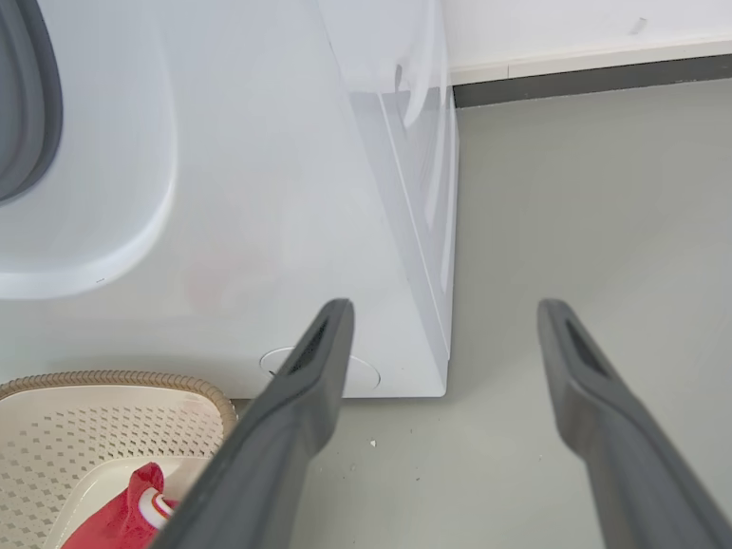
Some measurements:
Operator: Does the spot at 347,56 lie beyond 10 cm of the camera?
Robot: yes
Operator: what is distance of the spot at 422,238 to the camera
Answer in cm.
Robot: It's roughly 38 cm from the lens.
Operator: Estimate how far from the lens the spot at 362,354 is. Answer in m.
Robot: About 0.42 m from the camera.
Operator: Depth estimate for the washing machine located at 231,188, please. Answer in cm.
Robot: It's 28 cm away.
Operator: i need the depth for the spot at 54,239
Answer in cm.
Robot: I'd say 38 cm.
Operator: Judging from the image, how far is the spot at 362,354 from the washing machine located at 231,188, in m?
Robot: About 0.19 m.
